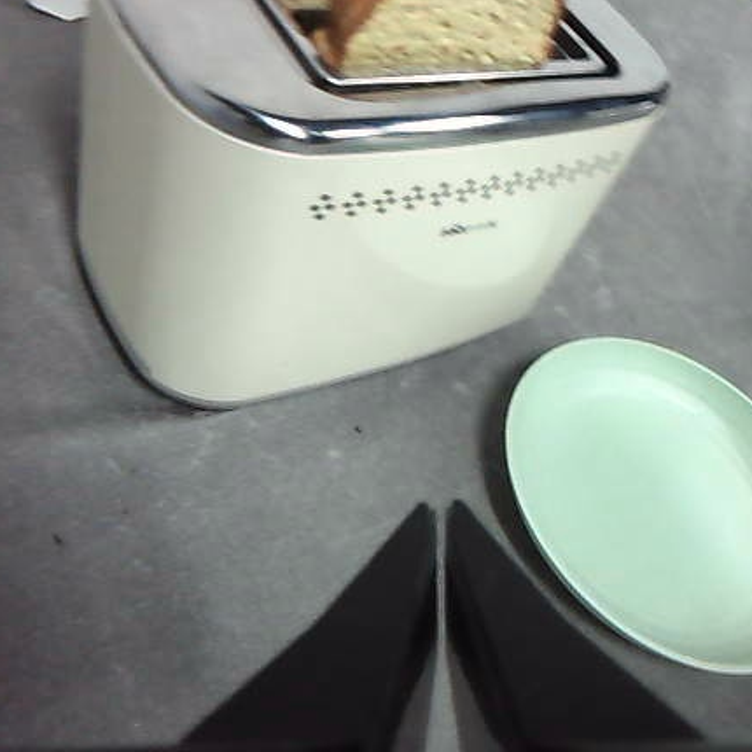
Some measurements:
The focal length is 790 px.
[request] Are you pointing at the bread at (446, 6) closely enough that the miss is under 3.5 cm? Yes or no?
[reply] No.
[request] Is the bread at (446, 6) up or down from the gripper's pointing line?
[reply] Up.
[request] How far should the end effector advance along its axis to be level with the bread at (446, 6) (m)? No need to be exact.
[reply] 0.22 m.
